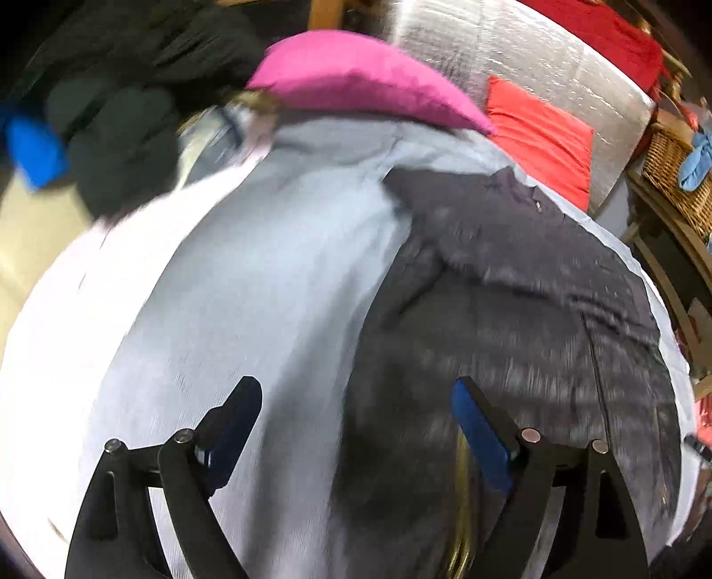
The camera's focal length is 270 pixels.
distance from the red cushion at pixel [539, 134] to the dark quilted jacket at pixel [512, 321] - 70 cm
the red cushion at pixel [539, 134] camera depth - 52 cm
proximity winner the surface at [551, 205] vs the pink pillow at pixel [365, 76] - The pink pillow at pixel [365, 76]
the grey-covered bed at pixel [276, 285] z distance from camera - 20 cm
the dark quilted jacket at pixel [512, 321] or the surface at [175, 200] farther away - The surface at [175, 200]
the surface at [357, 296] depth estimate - 20 cm
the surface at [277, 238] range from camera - 24 cm
